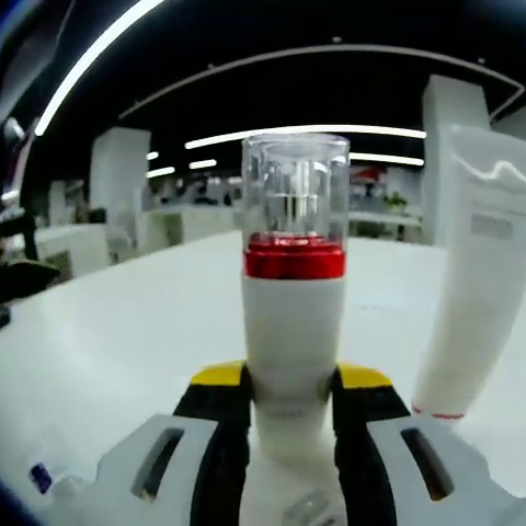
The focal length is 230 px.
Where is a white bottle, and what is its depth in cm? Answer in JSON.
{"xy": [295, 174], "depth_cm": 7.5}
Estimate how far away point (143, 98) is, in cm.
245.6
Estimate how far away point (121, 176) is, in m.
3.209
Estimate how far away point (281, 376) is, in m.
0.089
